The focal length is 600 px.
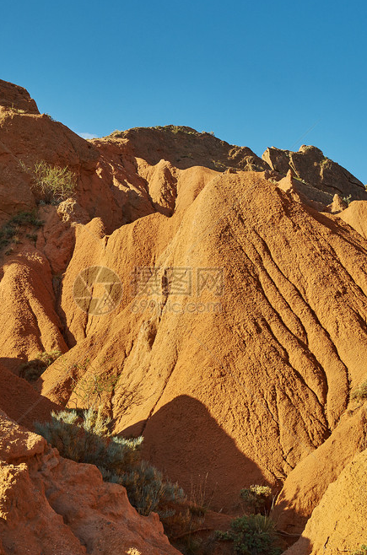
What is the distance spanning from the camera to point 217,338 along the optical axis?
52.2ft

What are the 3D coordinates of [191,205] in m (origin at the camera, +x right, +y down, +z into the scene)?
(0.28, -2.47, 20.67)

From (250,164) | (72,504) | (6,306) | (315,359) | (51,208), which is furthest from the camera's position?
(250,164)

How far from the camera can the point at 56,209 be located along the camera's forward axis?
91.5ft

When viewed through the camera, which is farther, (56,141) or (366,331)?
(56,141)

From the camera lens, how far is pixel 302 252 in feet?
59.9

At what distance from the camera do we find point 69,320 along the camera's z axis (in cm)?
2269

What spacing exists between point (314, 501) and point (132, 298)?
34.8 feet

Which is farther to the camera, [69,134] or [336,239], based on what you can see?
[69,134]

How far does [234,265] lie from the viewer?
1746cm

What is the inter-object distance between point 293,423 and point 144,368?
15.4 feet

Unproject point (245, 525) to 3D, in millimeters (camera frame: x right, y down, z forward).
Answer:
(1117, 4459, 10776)

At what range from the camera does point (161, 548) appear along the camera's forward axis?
7.53 meters

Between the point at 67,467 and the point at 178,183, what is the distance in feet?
126

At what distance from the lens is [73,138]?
1265 inches

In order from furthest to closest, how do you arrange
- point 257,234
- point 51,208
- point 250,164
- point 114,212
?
point 250,164, point 114,212, point 51,208, point 257,234

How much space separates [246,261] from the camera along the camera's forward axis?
17.8 metres

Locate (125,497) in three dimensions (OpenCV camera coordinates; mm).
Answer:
(-786, 2966, 8020)

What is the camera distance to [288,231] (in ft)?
61.7

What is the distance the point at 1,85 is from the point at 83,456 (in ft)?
86.1

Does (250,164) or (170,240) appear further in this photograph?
(250,164)

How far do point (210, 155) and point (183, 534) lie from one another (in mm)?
57324

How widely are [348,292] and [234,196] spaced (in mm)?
4709
